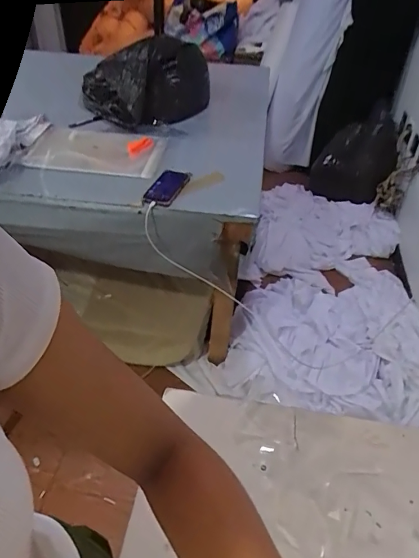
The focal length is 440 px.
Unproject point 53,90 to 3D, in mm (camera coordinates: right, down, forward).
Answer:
(-572, -690, 1606)

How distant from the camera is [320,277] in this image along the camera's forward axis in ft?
6.53

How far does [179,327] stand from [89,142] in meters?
0.74

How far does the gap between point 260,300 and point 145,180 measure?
71.7 centimetres

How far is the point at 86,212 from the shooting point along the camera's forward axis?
1.22 meters

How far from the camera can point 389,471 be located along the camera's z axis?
51.3cm

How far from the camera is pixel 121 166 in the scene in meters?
1.29

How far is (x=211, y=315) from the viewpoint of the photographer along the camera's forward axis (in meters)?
1.64

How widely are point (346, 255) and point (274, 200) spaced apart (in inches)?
18.05

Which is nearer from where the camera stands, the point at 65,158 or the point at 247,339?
the point at 65,158

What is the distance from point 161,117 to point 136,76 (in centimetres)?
17.1

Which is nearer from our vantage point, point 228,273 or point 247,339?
point 228,273

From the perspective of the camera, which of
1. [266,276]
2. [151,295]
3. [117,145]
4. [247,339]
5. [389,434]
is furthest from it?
[266,276]

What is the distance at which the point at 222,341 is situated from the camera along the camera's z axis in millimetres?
1620

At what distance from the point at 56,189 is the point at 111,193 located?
6.57 inches

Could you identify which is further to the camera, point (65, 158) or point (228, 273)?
point (65, 158)

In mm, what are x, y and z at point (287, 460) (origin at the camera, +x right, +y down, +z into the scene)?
(92, 215, 517)

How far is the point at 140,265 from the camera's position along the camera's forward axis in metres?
1.28

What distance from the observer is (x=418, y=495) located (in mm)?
493

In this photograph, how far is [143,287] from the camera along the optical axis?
5.744 feet

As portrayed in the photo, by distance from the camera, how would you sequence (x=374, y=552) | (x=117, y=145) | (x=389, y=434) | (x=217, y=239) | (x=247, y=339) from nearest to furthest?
(x=374, y=552) < (x=389, y=434) < (x=217, y=239) < (x=117, y=145) < (x=247, y=339)

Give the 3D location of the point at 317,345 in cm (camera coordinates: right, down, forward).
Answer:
(37.9, 23.3, 153.2)

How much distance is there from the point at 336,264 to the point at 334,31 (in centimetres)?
108.3
